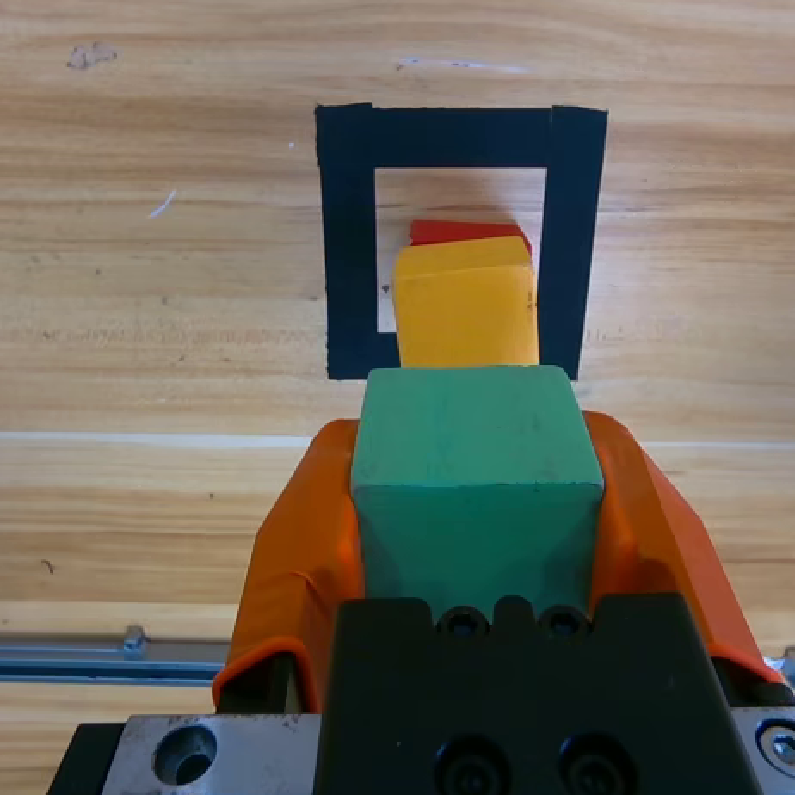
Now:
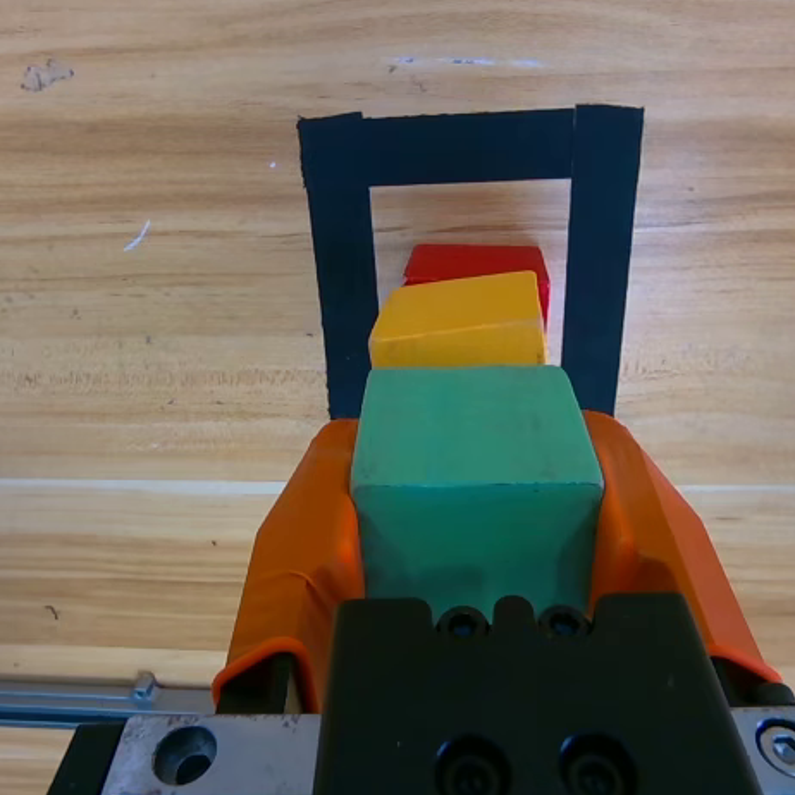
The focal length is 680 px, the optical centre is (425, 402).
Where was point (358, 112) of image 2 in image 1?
[369, 103]
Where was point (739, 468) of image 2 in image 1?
[682, 426]
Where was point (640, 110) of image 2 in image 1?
[605, 113]
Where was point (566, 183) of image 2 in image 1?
[543, 171]
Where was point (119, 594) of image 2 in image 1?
[115, 547]
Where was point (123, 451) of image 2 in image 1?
[131, 406]
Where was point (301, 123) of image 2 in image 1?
[319, 109]
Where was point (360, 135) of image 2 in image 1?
[369, 122]
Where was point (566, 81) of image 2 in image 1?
[545, 86]
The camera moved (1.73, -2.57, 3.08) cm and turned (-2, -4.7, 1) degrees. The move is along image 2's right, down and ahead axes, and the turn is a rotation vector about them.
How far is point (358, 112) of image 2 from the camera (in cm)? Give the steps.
Same point in image 1: (369, 103)
Lens distortion: small
Corrected for the turn = (369, 103) rotated by (2, 4.7, -1) degrees = (419, 76)
Shift in x = 419 - 358 = 61 px
Pixels from centre = 419 - 425 = -6 px
Depth = (focal length * move right - pixels from centre * move ahead) / shift = (680 * 1.73 - (-6) * 3.08) / 61 = (1176.4 - (-18.48)) / 61 = 1194.88 / 61 = 19.6 cm
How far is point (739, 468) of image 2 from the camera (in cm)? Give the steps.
Same point in image 1: (682, 426)
Lens distortion: small
Corrected for the turn = (682, 426) rotated by (2, 4.7, -1) degrees = (748, 398)
Shift in y = 398 - 468 = -70 px
Pixels from centre = 398 - 402 = -4 px
Depth = (focal length * move down - pixels from centre * move ahead) / shift = (680 * (-2.57) - (-4) * 3.08) / (-70) = (-1747.6 - (-12.32)) / (-70) = -1735.28 / (-70) = 24.8 cm
